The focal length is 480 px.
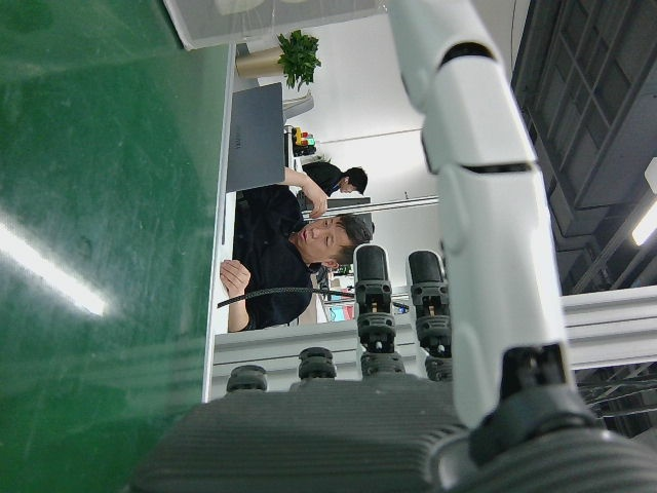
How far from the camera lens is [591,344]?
0.416 meters

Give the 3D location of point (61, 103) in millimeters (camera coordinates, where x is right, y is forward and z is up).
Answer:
(-106, 188, 58)

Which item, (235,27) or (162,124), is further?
(235,27)

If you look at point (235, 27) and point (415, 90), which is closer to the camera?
point (415, 90)

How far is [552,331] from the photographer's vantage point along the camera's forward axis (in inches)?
3.27

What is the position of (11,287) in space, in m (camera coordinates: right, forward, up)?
(-0.098, 0.145, -0.011)

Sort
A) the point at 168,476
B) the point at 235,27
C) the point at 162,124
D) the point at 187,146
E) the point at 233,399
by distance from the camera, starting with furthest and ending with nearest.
1. the point at 235,27
2. the point at 187,146
3. the point at 162,124
4. the point at 233,399
5. the point at 168,476

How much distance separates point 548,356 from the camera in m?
0.083

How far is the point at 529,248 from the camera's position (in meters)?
0.085

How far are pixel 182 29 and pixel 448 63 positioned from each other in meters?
0.319

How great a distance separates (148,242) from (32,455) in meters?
0.124

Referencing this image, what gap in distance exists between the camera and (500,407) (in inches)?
3.31

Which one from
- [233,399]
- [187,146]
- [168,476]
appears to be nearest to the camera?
[168,476]

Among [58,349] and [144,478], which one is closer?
[144,478]

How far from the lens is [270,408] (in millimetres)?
107

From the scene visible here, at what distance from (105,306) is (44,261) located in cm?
4.0

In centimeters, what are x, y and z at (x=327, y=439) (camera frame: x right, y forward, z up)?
(0.0, 9.4, -3.7)

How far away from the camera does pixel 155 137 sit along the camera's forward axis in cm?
27.9

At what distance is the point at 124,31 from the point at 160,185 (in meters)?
0.086

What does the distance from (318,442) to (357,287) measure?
14.3 cm

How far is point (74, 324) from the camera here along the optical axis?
0.174m

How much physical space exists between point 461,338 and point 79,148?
6.94 inches

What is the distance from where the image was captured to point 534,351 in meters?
0.083
